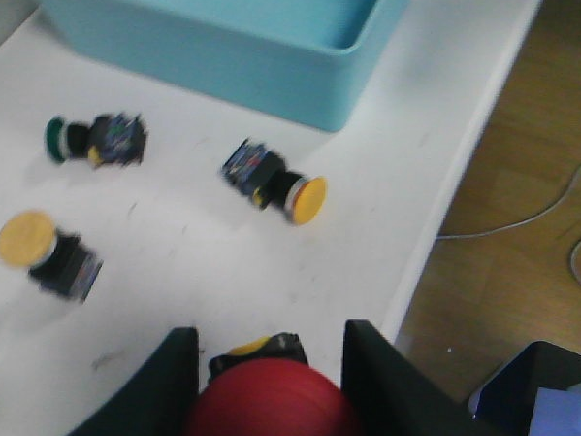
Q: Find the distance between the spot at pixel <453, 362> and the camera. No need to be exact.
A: Approximately 41 in.
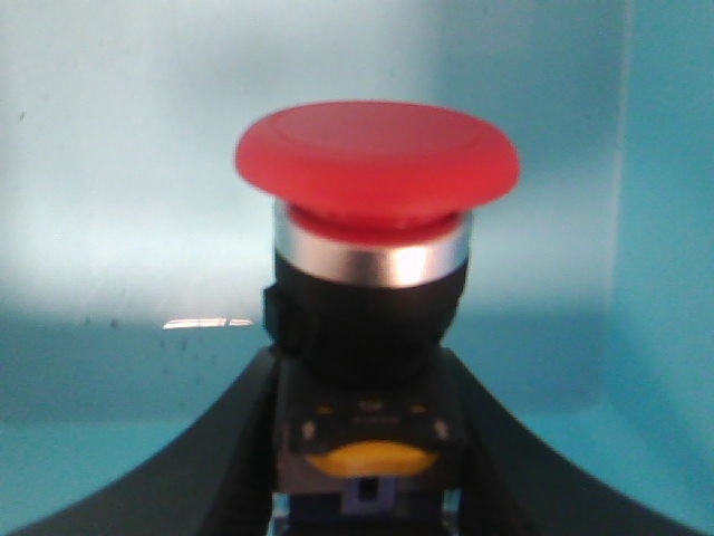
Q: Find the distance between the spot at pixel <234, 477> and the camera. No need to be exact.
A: Approximately 3 in.
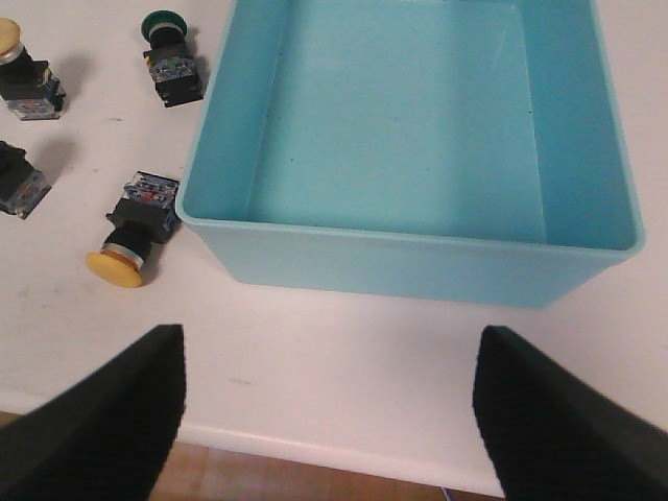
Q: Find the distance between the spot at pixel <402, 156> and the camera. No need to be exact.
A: Approximately 16 in.
